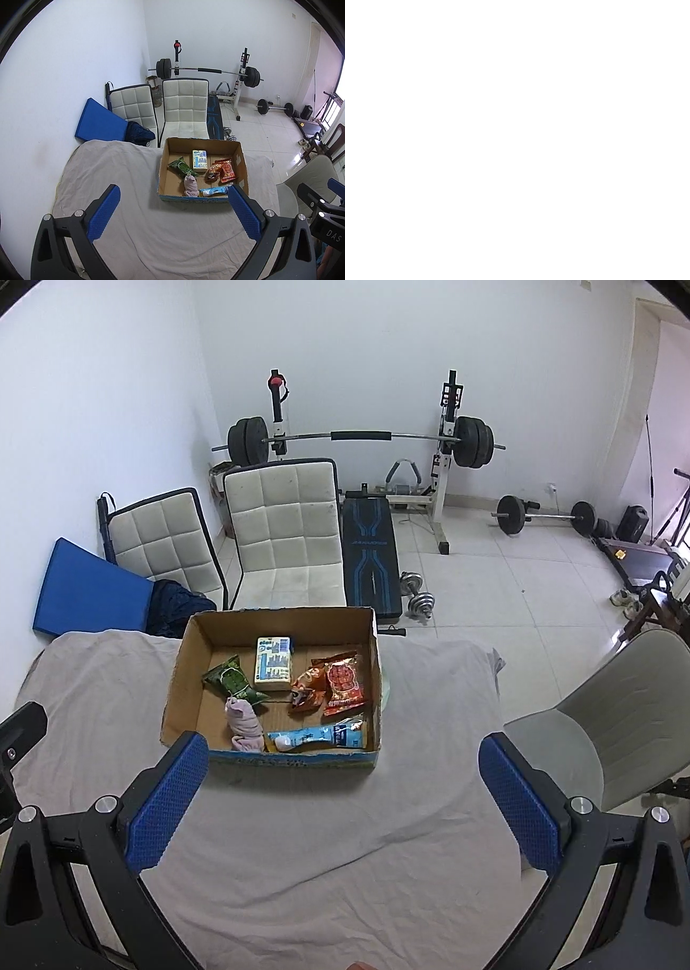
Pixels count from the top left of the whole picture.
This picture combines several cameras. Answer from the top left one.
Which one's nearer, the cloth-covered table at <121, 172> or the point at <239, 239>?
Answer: point at <239, 239>
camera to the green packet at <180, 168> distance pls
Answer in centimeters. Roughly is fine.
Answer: 55
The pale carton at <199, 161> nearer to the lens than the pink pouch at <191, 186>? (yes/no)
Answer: No.
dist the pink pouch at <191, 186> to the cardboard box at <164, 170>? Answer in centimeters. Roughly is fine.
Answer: 13
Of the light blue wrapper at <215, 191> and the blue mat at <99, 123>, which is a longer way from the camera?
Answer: blue mat
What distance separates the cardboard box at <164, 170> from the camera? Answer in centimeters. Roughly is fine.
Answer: 54
